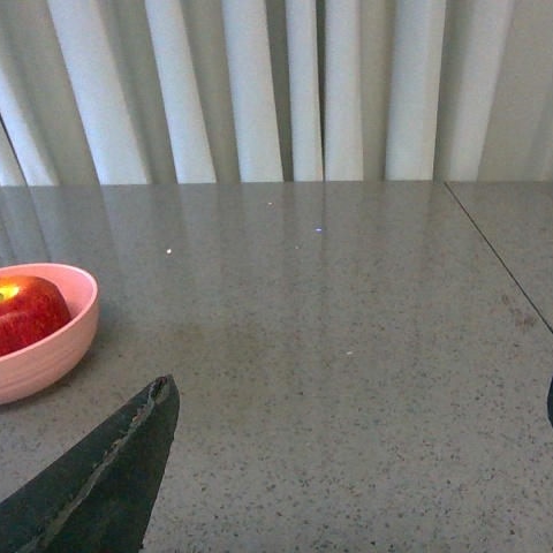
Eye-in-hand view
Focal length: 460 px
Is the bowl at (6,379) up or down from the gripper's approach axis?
down
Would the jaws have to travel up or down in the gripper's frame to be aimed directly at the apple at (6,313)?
down
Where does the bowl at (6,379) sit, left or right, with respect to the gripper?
left
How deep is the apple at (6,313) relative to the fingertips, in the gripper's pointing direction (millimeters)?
180
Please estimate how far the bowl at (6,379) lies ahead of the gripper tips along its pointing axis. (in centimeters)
13.7
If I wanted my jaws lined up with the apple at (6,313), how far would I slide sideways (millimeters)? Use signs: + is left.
+217
